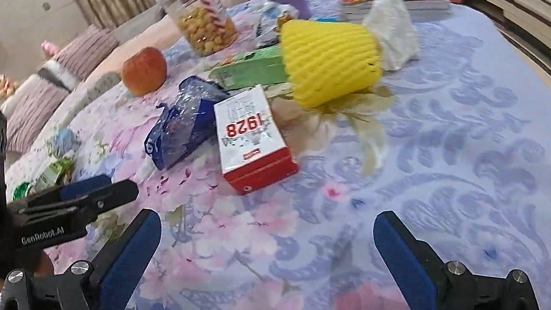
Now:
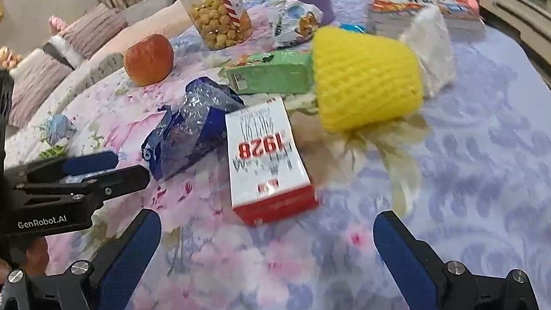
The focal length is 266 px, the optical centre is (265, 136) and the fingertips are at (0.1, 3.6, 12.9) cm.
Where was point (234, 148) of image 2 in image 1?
[223, 129]
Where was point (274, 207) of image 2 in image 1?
[258, 170]
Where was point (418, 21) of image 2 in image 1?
[376, 5]
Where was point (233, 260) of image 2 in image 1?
[229, 225]
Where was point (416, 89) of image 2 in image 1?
[374, 62]
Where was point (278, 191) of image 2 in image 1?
[260, 156]
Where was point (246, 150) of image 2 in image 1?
[232, 129]
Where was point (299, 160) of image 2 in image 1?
[277, 131]
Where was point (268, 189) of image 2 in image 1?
[251, 156]
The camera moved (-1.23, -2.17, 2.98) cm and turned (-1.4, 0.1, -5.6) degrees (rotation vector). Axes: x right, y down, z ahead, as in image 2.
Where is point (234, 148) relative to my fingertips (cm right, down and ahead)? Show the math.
Same point in image 1: (223, 129)
Lens distortion: small
With the camera's turn undone = (223, 129) rotated by (1.4, -0.1, 5.6) degrees = (224, 118)
Disparity in y = 118 − 148 = -30 px
Pixels from centre = 118 − 136 = -18 px
Depth = (focal length × move down − pixels from centre × move ahead) / disparity = (266 × (-2.17) − (-18) × 2.98) / (-30) = (-577.22 − (-53.64)) / (-30) = -523.58 / (-30) = 17.5 cm
Right of the camera = (x − centre x) × depth / focal length = (234 − 265) × 17.5 / 266 = -2.0 cm
Down from the camera = (y − centre y) × depth / focal length = (148 − 136) × 17.5 / 266 = 0.8 cm
Offset = (right, down, depth) − fingertips = (-2.0, 0.8, 17.5) − (0.1, 3.6, 12.9) = (-2.1, -2.8, 4.6) cm
Between the fingers? no
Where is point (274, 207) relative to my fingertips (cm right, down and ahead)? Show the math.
Same point in image 1: (258, 170)
Lens distortion: small
With the camera's turn undone = (258, 170) rotated by (1.4, -0.1, 5.6) degrees = (255, 163)
Disparity in y = 163 − 207 = -44 px
Pixels from centre = 163 − 136 = 27 px
Depth = (focal length × move down − pixels from centre × move ahead) / disparity = (266 × (-2.17) − 27 × 2.98) / (-44) = (-577.22 − 80.46) / (-44) = -657.68 / (-44) = 14.9 cm
Right of the camera = (x − centre x) × depth / focal length = (274 − 265) × 14.9 / 266 = 0.5 cm
Down from the camera = (y − centre y) × depth / focal length = (207 − 136) × 14.9 / 266 = 4.0 cm
Offset = (right, down, depth) − fingertips = (0.5, 4.0, 14.9) − (0.1, 3.6, 12.9) = (0.4, 0.4, 2.0) cm
Between the fingers? no
